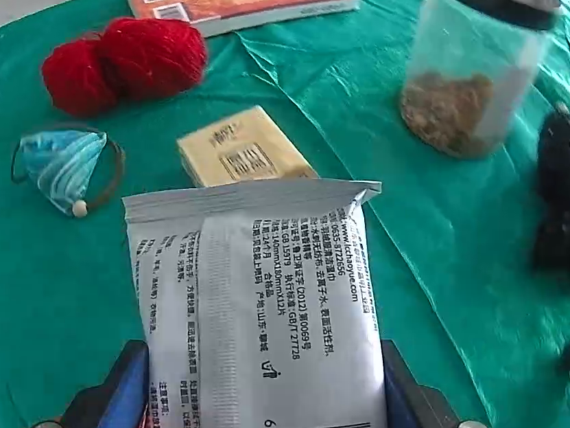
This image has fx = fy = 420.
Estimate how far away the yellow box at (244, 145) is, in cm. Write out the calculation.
Real size ≈ 6.2 cm
Edges: (178, 151), (290, 141)
Apparent size = √((290 − 178)² + (151 − 141)²) = 112 px
Depth = focal length × real size ÷ apparent size = 420 × 6.2 ÷ 112 = 23.2 cm
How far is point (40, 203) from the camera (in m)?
0.24
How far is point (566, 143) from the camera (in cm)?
21.5
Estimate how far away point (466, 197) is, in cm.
23.8
